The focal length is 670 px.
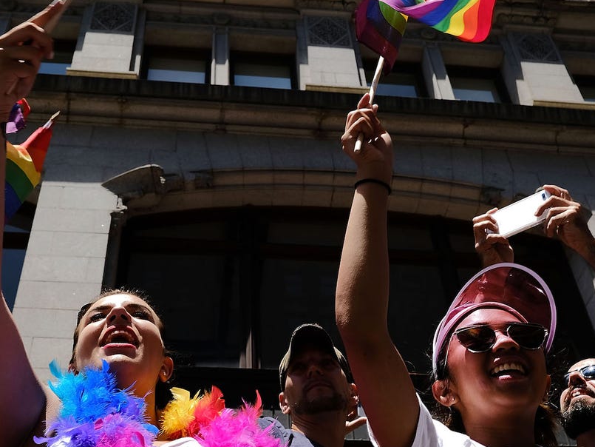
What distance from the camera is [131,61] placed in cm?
1166

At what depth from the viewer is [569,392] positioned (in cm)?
448

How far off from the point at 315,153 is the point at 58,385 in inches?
319

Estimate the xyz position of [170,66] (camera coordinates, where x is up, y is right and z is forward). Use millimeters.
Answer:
(3007, -2445, 12731)

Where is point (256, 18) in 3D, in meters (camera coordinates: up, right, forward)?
(4.09, -0.83, 13.33)

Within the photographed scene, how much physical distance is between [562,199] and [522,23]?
11.1 meters

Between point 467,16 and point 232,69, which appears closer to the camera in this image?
point 467,16

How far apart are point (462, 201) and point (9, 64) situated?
8.91 metres

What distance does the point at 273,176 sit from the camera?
10.4 meters

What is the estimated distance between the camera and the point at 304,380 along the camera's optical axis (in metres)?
3.91

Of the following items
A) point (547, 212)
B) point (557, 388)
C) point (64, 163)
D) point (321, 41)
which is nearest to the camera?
point (547, 212)

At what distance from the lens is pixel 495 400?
316cm

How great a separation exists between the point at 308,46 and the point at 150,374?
10242mm

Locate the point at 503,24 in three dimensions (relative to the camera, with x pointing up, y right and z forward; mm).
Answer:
(4065, 4206, 13977)

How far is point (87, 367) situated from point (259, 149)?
7.62 meters

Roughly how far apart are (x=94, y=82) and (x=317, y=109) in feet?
11.7

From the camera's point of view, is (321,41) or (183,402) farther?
(321,41)

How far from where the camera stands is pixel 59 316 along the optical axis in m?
7.74

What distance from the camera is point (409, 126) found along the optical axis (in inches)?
434

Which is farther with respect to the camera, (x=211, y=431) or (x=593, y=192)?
(x=593, y=192)

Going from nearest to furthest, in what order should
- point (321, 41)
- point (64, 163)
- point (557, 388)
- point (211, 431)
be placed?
point (211, 431) → point (557, 388) → point (64, 163) → point (321, 41)

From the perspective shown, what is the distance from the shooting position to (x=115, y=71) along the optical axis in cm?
1118

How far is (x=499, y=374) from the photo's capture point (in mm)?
3233
